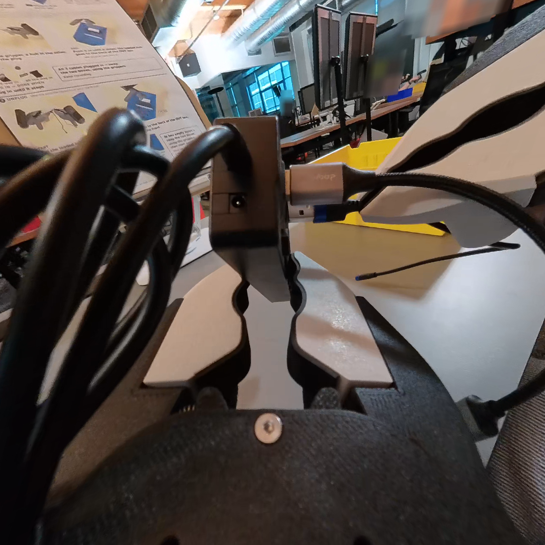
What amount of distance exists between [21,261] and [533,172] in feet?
7.941

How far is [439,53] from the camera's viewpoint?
3.231m

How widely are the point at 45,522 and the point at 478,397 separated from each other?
22.3 cm

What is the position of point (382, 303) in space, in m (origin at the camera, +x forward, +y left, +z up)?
(0.255, -0.122, -0.034)

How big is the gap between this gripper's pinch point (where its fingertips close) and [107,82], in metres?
0.494

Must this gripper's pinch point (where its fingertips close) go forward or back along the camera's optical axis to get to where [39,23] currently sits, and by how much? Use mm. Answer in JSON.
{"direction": "forward", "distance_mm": 236}

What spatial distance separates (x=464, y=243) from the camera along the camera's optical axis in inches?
4.58

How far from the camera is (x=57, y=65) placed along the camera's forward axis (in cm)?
36.8

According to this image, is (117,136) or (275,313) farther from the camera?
(275,313)

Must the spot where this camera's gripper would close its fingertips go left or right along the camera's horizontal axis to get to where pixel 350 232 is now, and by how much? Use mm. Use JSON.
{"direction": "right", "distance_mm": 140}

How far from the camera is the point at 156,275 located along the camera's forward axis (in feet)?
0.206

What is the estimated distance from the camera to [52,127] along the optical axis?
13.70 inches

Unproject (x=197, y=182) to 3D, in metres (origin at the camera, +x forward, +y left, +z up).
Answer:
(0.434, 0.143, 0.170)

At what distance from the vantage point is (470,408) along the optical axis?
0.506ft

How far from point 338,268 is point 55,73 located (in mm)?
541

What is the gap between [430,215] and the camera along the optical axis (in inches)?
3.71

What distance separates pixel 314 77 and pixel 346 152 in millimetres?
661

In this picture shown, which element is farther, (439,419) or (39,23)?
(39,23)

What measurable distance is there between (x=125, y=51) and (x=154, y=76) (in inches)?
2.49

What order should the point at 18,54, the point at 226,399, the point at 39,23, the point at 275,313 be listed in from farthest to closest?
the point at 39,23 > the point at 18,54 > the point at 275,313 > the point at 226,399

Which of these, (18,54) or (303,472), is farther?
(18,54)

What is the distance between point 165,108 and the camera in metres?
0.431

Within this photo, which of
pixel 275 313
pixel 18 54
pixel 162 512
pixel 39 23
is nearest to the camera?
pixel 162 512

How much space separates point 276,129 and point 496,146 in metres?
0.078

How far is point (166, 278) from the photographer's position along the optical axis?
6.5 centimetres

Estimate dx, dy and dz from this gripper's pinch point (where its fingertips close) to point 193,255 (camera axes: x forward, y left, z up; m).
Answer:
(0.357, 0.172, 0.028)

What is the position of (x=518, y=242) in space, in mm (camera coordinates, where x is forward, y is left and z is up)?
(274, -295, 36)
